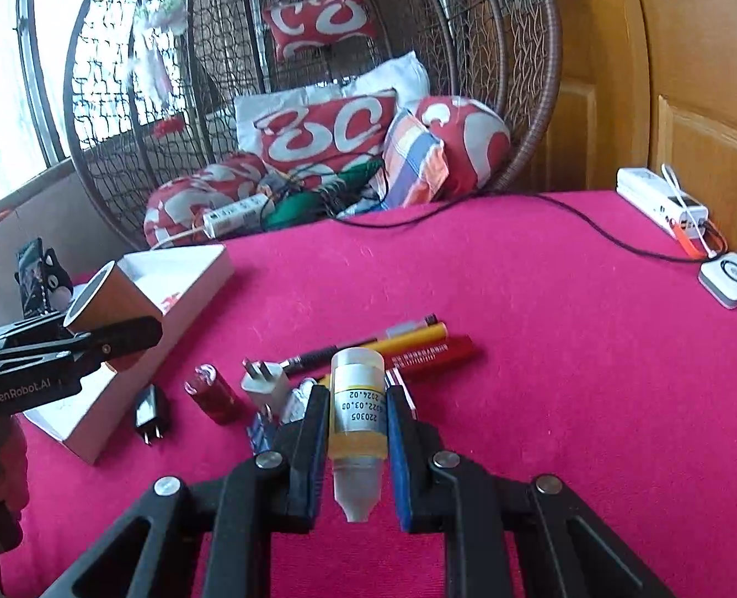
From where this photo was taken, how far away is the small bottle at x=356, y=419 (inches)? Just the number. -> 4.0
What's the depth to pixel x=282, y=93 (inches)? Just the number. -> 33.7
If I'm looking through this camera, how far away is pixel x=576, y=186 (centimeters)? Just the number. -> 57.5
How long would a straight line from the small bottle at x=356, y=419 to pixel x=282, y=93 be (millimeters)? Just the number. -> 1026
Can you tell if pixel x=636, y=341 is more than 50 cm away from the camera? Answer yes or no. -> No.
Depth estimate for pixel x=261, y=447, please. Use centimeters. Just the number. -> 19.4
